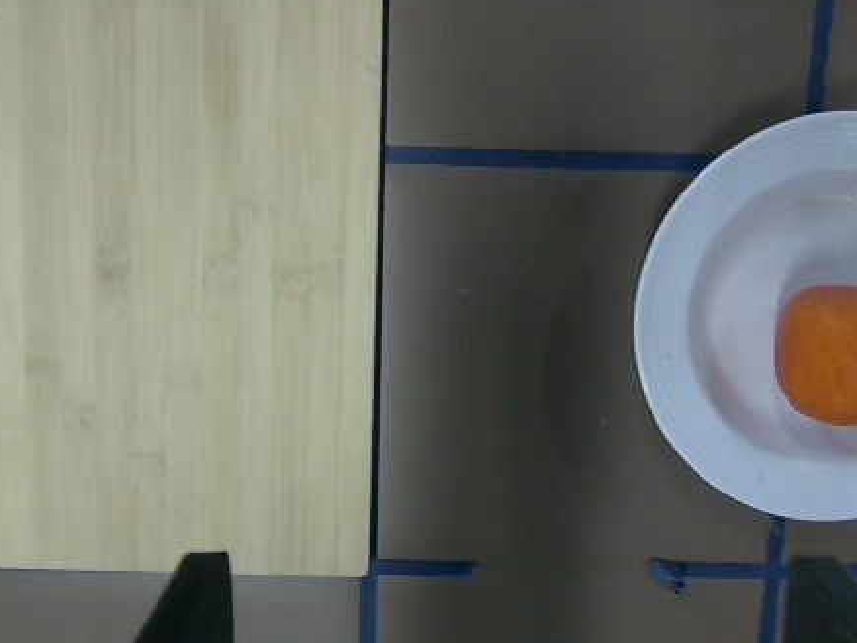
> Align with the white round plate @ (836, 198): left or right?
Right.
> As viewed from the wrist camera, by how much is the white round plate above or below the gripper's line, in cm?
Up by 5.4 centimetres.
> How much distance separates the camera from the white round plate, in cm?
Approximately 49.5 centimetres.
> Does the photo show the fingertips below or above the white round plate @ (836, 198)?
Below.
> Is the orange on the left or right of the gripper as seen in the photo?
Right.
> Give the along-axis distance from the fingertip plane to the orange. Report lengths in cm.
Approximately 29.8 centimetres.
